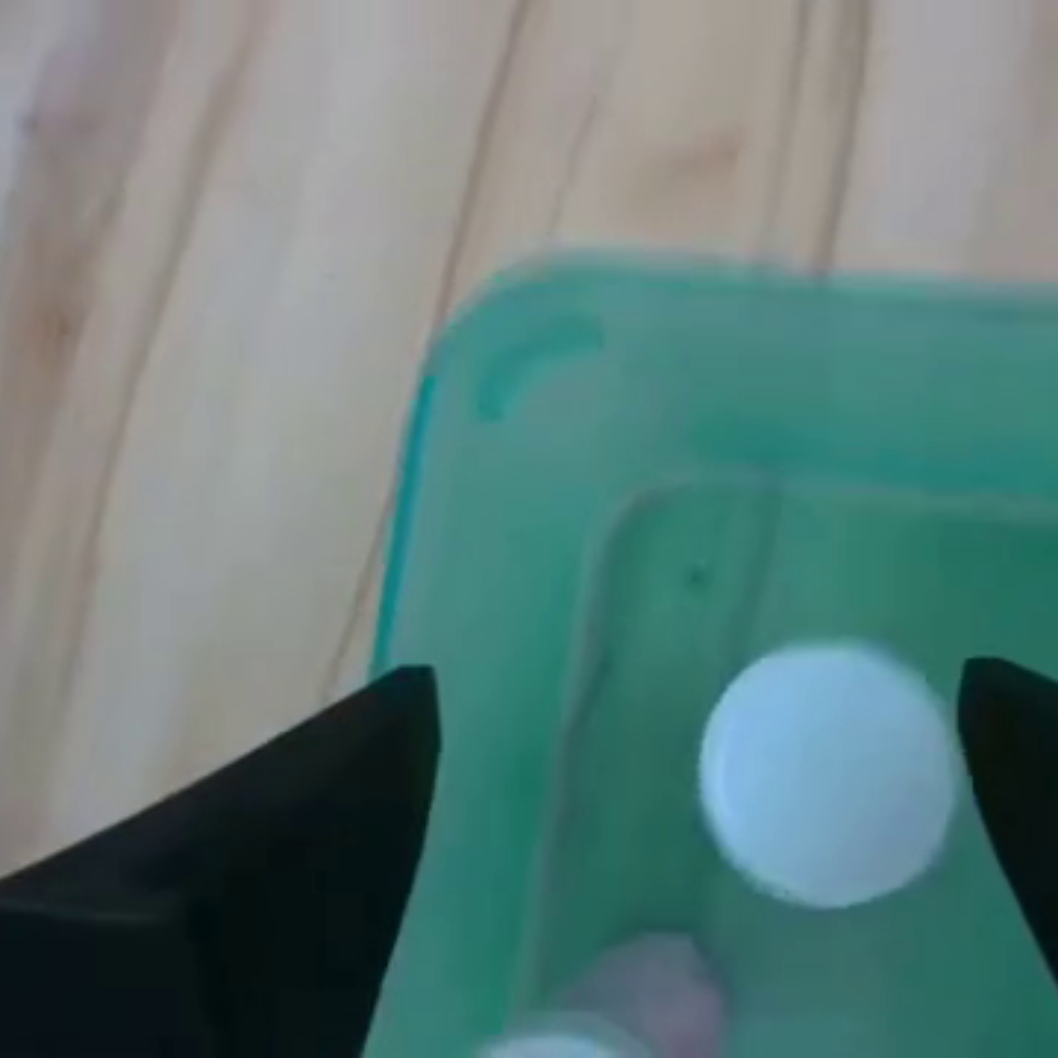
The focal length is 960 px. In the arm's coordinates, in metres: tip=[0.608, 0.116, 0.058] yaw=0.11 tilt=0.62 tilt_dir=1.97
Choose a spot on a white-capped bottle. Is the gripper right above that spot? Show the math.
White-capped bottle: at (830, 771)
Spot straight below the gripper: (730, 725)
Gap right in the image ≈ 0.014 m
Gap up in the image ≈ -0.008 m
Image right, in the arm's axes = (cos(yaw), sin(yaw)) = (cos(0.11), sin(0.11)) = (0.994, 0.110)
Image up, in the arm's axes = (-sin(yaw), cos(yaw)) = (-0.110, 0.994)
Move = gap right * image right + gap up * image up = 0.014 * (0.994, 0.110) + (-0.008) * (-0.110, 0.994) = (0.015, -0.006) m
Goal = tip + move = (0.608, 0.116) + (0.015, -0.006) = (0.623, 0.110) m
Distance to move = sqrt(0.015^2 + (-0.006)^2) = 0.016 m
Lined up (within 0.02 m)? 0.016 < 0.02, so yes
